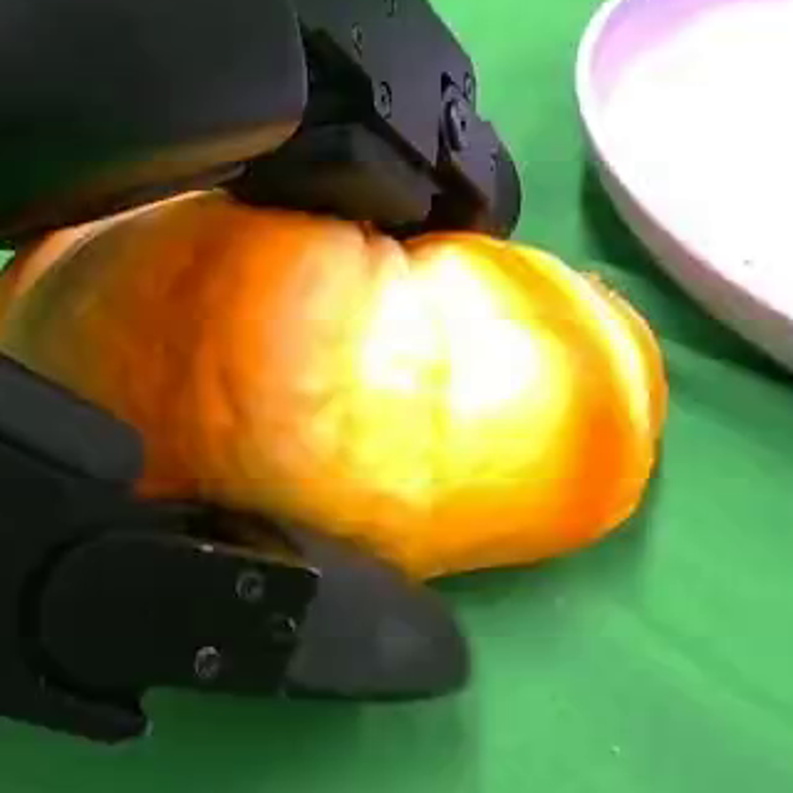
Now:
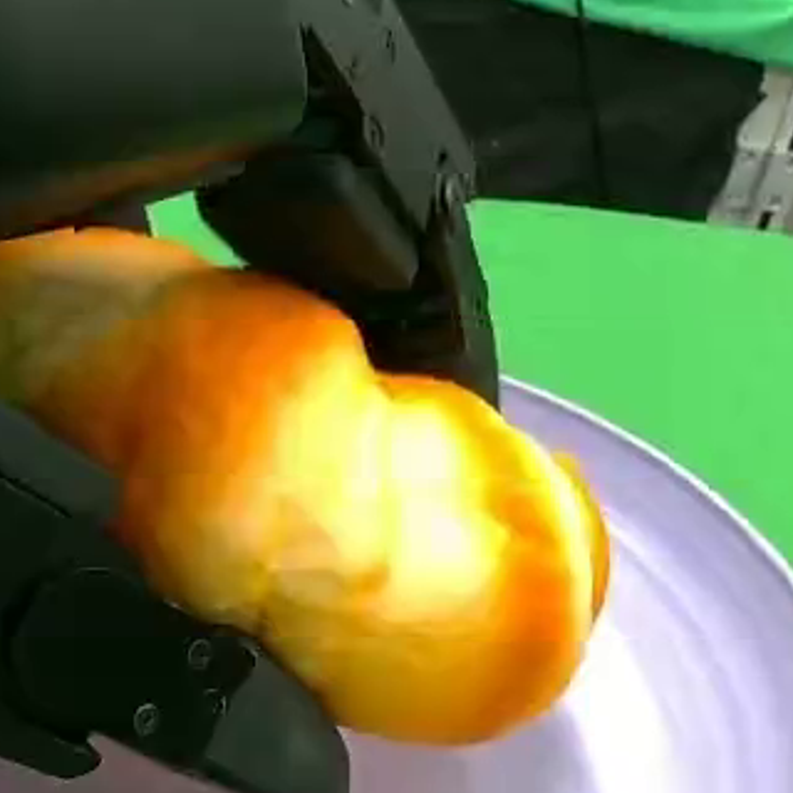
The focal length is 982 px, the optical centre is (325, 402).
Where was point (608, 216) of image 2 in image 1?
out of view
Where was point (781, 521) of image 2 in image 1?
out of view
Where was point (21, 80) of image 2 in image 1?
on the gripper
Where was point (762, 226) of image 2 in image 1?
out of view
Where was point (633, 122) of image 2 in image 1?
out of view
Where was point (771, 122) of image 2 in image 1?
out of view
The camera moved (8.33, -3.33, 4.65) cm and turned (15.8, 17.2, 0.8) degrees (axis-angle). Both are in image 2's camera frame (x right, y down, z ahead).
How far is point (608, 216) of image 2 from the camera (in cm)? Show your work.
Same point in image 1: out of view, so can't triangulate
Depth by eye ≈ 48.5 cm
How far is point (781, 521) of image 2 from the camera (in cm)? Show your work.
Same point in image 1: out of view, so can't triangulate
Depth by eye ≈ 26.5 cm
